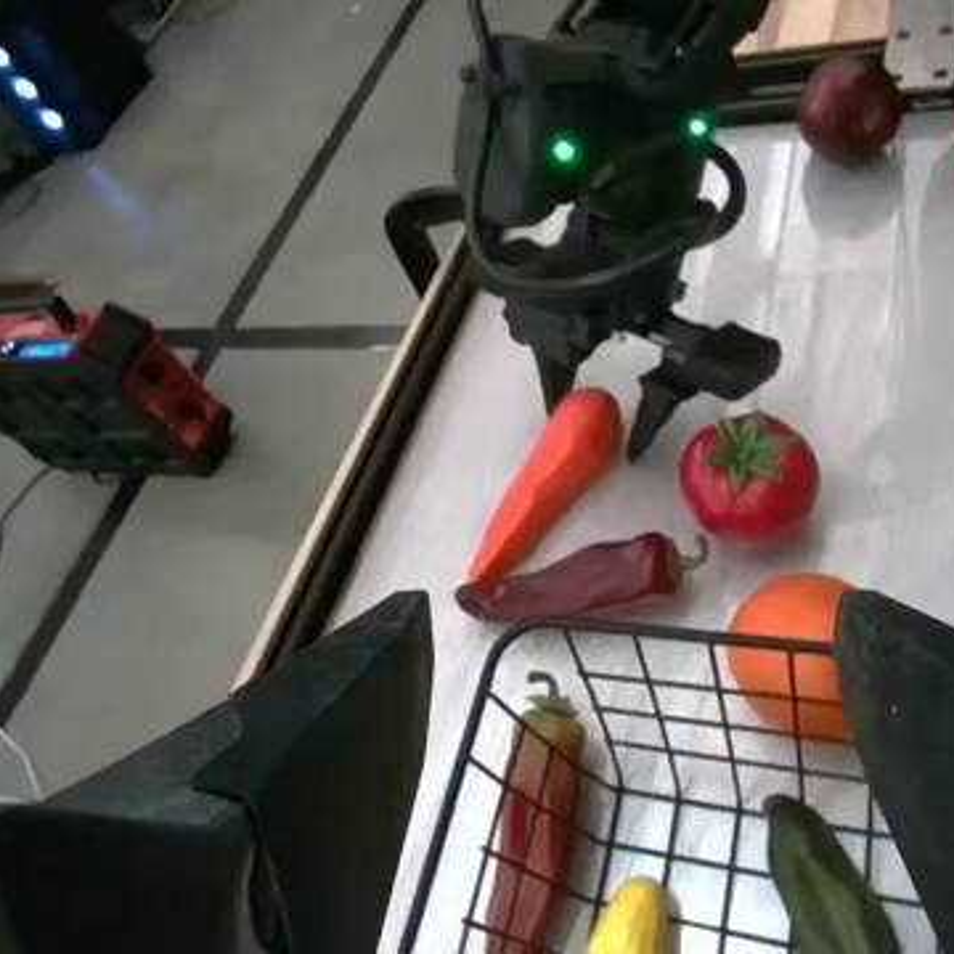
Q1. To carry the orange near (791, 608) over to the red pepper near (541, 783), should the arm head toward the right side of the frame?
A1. no

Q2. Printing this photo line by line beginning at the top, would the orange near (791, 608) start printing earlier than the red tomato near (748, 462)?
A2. no

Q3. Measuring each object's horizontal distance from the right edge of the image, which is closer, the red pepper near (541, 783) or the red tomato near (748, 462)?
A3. the red tomato

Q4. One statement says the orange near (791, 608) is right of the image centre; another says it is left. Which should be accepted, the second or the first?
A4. the first

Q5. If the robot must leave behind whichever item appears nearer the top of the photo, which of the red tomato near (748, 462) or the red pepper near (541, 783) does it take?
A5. the red pepper

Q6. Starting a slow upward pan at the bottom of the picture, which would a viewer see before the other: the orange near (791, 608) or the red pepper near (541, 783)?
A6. the red pepper

